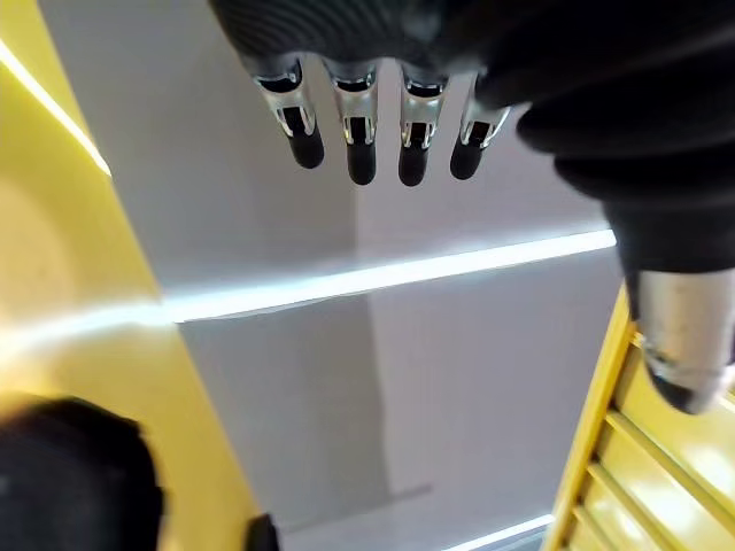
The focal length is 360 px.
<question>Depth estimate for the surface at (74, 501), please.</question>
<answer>The surface at (74, 501) sits about 0.186 metres away.</answer>
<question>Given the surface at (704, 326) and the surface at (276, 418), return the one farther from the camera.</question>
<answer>The surface at (276, 418) is the more distant one.</answer>
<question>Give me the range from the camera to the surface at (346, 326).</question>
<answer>0.804 metres.</answer>
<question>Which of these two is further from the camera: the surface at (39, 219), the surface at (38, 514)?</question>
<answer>The surface at (39, 219), it's more distant.</answer>
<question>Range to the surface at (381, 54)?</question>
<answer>Roughly 0.063 metres from the viewpoint.</answer>
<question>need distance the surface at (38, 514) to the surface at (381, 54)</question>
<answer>~0.239 metres</answer>
